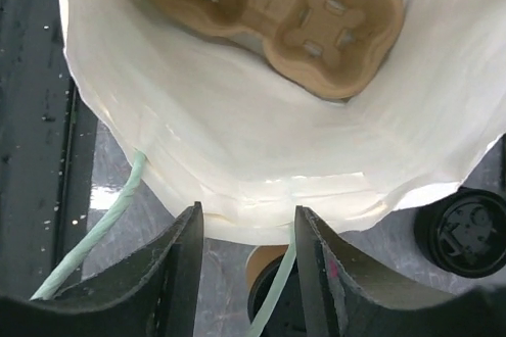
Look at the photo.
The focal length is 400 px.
Prompt: 180 millimetres forward along the gripper axis — would that still leave it short of the black lid near [467, 233]?
a: Yes b: No
Response: b

Prompt: is the black lid near [467, 233] left of the jaws
a: Yes b: No
Response: b

